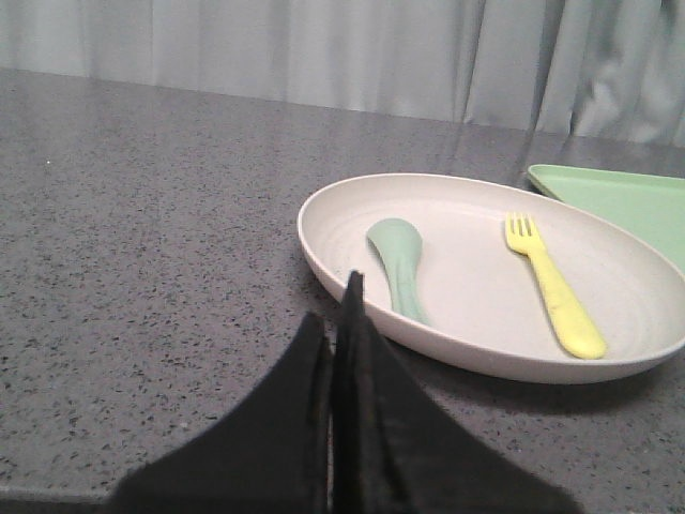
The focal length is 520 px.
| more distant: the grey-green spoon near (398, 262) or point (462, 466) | the grey-green spoon near (398, 262) |
